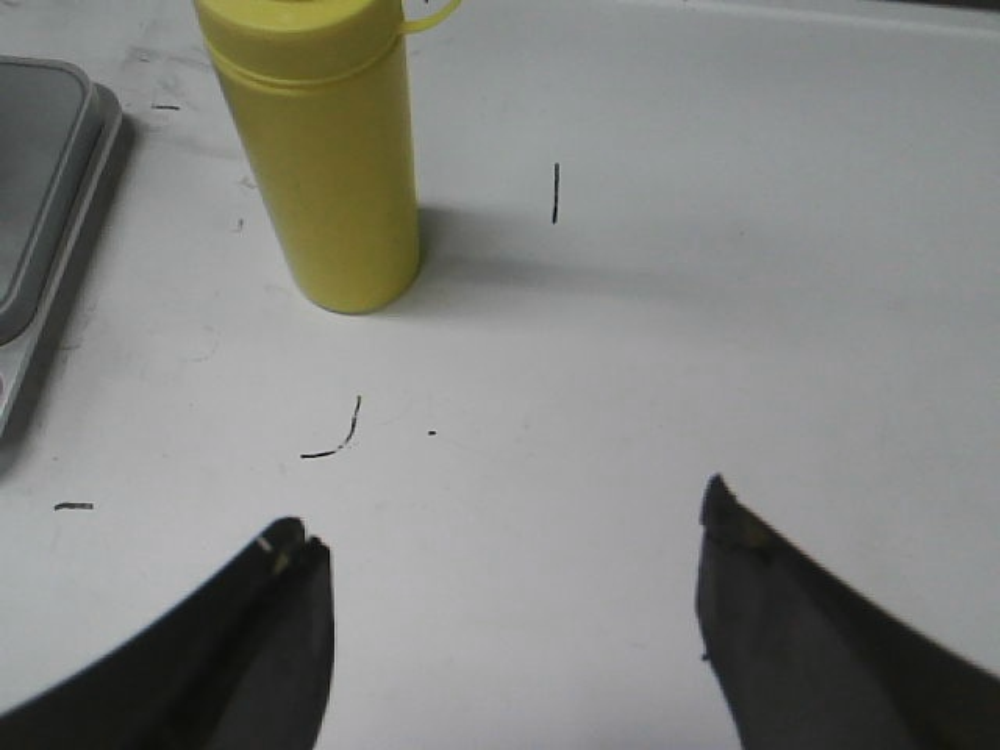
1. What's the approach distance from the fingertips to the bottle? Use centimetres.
14.5 centimeters.
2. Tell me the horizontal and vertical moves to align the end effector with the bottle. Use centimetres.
Left by 5.9 centimeters; up by 7.0 centimeters.
